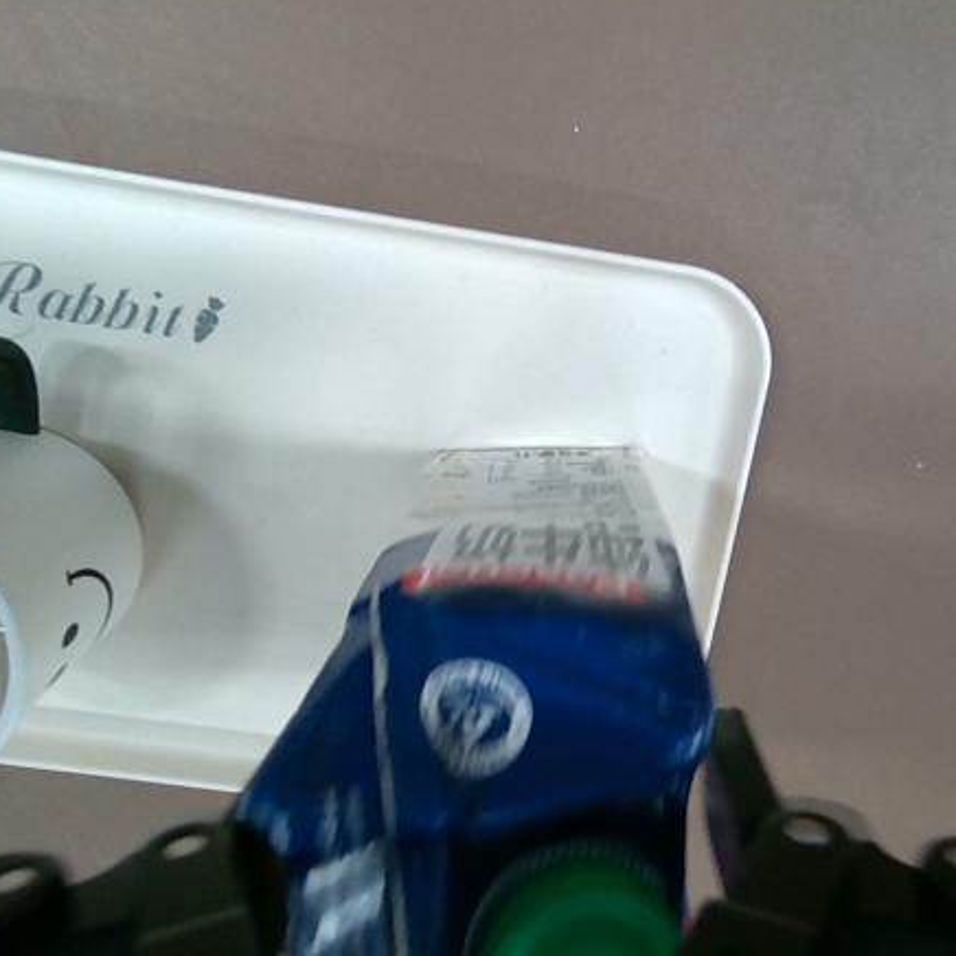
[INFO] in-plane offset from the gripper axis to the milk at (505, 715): 0 mm to the left, 21 mm up
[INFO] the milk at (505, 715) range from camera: 127 mm
